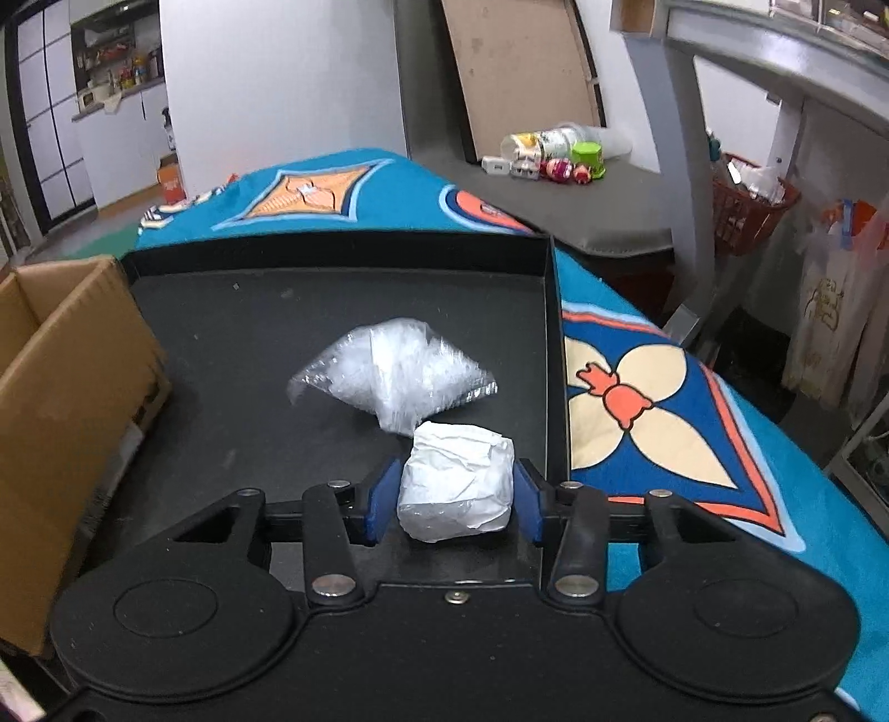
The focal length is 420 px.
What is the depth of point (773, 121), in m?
0.42
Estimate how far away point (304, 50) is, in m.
1.08
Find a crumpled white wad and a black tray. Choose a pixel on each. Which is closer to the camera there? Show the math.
Crumpled white wad: at (456, 481), depth ≈ 12.4 cm
Black tray: at (234, 311), depth ≈ 27.6 cm
Comparison: 12.4 < 27.6
Answer: crumpled white wad
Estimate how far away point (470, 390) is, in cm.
19.9
